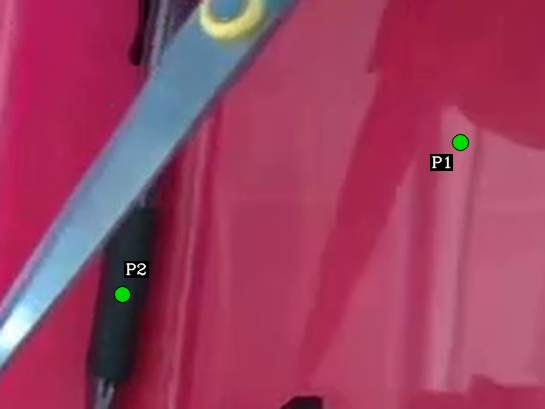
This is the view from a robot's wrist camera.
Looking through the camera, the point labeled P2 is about 18.9cm away.
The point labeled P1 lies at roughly 18.3cm from the camera.
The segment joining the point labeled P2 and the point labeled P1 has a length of 8.4cm.
